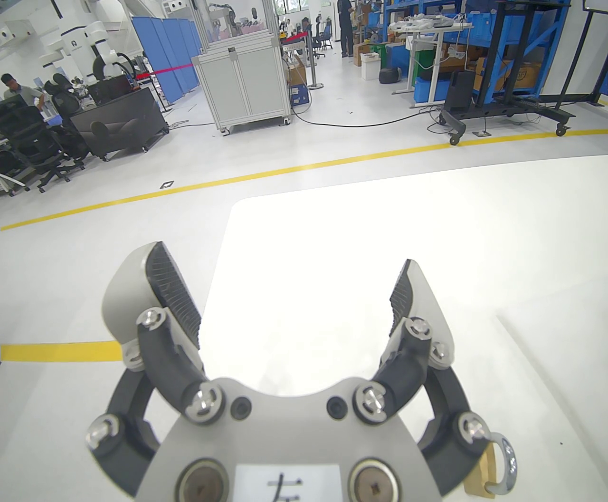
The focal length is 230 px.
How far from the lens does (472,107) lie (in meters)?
1.916

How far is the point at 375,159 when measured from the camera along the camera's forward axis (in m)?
1.889

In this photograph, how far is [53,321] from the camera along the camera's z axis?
50.47 inches

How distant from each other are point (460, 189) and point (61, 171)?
4810 mm

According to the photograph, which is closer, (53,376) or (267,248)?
(267,248)

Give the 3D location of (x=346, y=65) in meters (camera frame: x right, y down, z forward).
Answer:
(1.162, -4.244, 5.016)

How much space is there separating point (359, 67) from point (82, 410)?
643.9 cm

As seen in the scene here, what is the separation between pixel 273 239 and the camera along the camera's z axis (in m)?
0.374

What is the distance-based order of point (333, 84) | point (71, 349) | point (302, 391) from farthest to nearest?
point (333, 84) → point (71, 349) → point (302, 391)

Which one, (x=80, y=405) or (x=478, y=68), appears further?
(x=478, y=68)

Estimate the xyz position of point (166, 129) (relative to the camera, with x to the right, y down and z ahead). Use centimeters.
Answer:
(-204.8, -192.2, 350.1)

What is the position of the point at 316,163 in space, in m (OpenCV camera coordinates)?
(0.181, -0.769, 2.003)

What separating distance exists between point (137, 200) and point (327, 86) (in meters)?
3.592

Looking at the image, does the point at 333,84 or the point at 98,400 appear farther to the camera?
the point at 333,84

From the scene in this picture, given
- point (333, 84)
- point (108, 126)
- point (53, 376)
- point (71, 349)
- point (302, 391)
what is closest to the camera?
point (302, 391)

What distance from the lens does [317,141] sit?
7.595 ft

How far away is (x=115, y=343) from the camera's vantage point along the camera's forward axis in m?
1.125

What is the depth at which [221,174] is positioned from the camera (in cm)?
216.3

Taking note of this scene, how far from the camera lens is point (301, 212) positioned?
40.8cm

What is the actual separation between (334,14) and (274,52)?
5763 millimetres

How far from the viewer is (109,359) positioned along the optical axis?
1068 mm

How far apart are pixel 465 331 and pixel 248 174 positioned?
2.081 meters

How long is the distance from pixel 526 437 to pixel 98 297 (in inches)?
73.28
